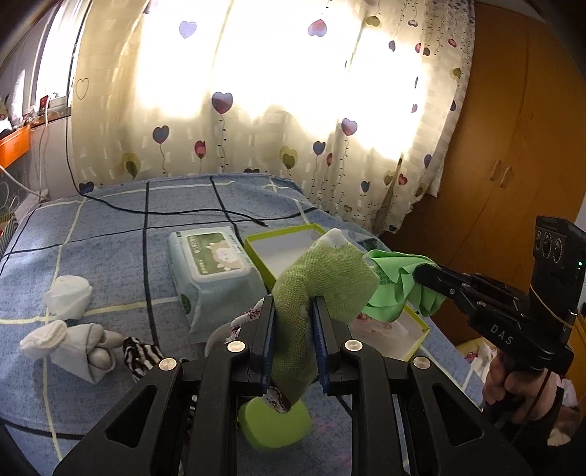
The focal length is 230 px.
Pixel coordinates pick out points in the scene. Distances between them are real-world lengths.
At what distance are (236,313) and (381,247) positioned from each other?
0.70m

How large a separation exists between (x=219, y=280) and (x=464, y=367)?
41.0 cm

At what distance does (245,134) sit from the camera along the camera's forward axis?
1.780ft

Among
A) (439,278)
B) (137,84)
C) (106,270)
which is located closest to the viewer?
(439,278)

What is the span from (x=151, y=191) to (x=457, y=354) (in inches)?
27.48

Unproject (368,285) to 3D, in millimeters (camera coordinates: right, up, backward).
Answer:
(51, -26, -139)

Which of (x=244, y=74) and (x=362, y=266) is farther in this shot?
(x=244, y=74)

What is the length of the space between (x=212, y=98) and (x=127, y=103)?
23.3 cm

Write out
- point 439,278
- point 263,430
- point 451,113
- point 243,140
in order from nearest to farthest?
point 263,430, point 439,278, point 243,140, point 451,113

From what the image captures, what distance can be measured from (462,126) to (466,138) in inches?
2.27

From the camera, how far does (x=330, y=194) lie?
34.19 inches

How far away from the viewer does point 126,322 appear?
8.05 inches

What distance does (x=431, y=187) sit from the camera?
2.806 feet

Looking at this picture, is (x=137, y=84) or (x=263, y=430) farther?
(x=137, y=84)

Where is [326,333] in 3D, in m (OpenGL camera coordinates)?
(0.014, -0.035, -0.084)

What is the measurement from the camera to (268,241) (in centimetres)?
37.2

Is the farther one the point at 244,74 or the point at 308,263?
the point at 244,74

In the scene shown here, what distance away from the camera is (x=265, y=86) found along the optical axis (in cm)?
49.3

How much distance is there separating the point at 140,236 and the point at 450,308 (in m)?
1.16

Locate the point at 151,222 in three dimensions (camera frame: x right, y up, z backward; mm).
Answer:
(-260, 44, -359)

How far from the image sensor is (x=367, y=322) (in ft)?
0.95

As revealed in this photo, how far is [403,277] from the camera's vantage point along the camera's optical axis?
0.18 metres

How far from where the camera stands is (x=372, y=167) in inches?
31.16
